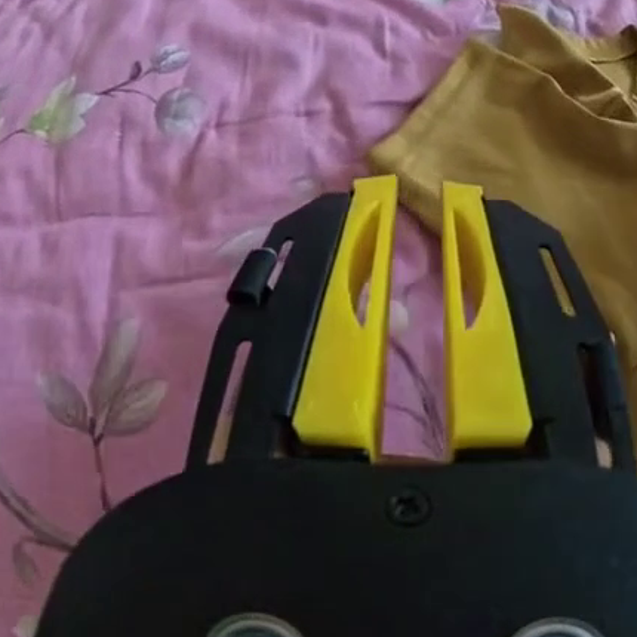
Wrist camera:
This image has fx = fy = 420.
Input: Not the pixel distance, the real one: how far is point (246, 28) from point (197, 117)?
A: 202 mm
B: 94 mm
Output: B
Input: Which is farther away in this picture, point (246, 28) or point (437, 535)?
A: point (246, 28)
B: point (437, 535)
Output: A
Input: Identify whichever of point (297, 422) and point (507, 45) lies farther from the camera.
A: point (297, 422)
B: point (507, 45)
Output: B
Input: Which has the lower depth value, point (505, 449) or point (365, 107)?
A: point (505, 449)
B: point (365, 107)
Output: A
